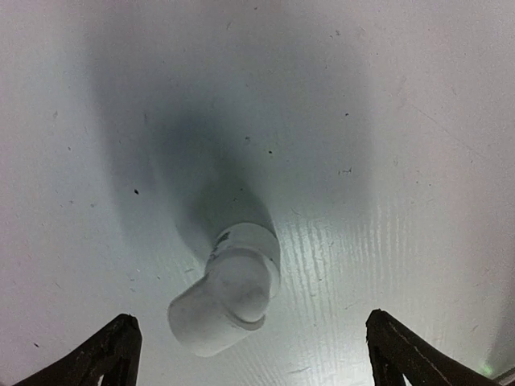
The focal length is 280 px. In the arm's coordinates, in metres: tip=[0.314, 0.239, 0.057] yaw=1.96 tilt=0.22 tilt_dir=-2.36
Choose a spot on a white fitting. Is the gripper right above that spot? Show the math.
White fitting: at (222, 309)
Where the gripper would land: (259, 313)
Gap right in the image ≈ -0.014 m
Gap up in the image ≈ 0.005 m
Image right, in the arm's axes = (cos(yaw), sin(yaw)) = (cos(1.96), sin(1.96)) = (-0.379, 0.925)
Image up, in the arm's axes = (-sin(yaw), cos(yaw)) = (-0.925, -0.379)
Move = gap right × image right + gap up × image up = -0.014 × (-0.379, 0.925) + 0.005 × (-0.925, -0.379) = (0.001, -0.015) m
Goal = tip + move = (0.314, 0.239) + (0.001, -0.015) = (0.315, 0.224) m
Length of the move = √(0.001² + (-0.015)²) = 0.015 m
Lined up (within 0.02 m)? 0.015 < 0.02, so yes
